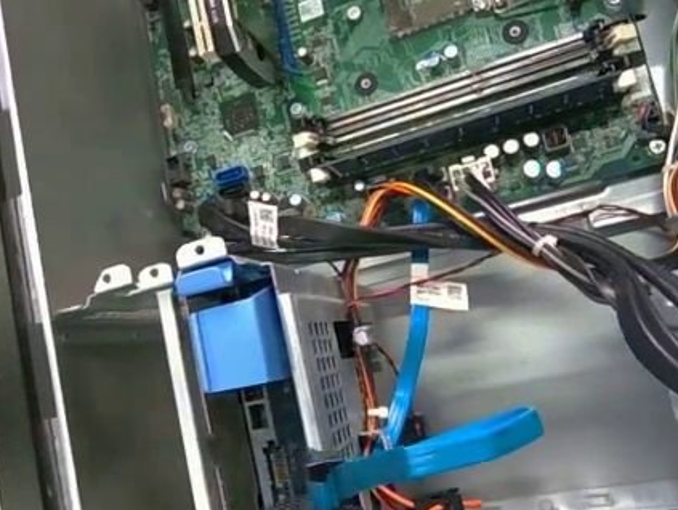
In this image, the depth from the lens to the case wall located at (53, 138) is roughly 24.2 cm.
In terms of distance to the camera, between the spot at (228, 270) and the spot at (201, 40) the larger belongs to the spot at (201, 40).
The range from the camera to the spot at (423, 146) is 30.9 cm.
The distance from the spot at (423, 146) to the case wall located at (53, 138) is 16.6 cm.
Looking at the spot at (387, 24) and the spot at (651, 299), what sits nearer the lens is the spot at (651, 299).
